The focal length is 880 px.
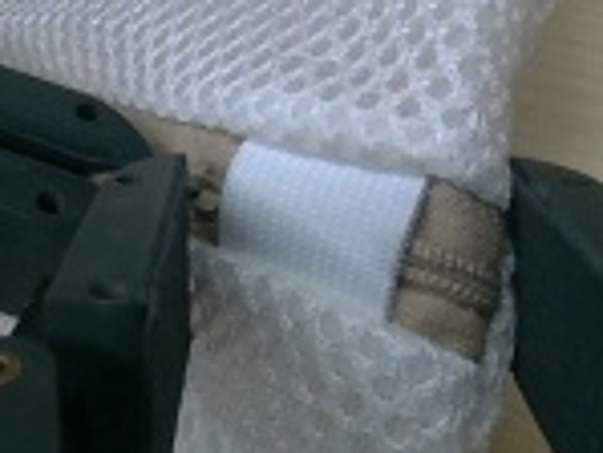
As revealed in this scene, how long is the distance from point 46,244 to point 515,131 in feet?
0.269

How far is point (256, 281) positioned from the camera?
96 mm

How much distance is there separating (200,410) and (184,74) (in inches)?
1.63

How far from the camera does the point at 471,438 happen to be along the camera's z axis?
0.090 m

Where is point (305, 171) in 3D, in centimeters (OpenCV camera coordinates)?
(0.0, -0.6, 9.6)

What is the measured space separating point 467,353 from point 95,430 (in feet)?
0.127

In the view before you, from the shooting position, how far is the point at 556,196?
87 mm

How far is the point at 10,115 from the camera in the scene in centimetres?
11.0

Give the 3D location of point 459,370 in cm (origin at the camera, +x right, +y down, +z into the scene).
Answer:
(1.5, 1.4, 8.8)

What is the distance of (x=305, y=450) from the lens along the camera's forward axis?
0.301ft

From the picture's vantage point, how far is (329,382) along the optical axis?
0.091m

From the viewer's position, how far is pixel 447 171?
0.091 m

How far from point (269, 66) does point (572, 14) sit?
0.242 feet

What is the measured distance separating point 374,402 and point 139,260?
29mm

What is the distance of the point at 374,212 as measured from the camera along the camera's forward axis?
0.300 ft

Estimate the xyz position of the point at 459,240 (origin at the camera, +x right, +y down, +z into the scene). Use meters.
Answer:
(0.016, 0.001, 0.090)

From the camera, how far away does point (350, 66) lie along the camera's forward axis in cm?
9.8
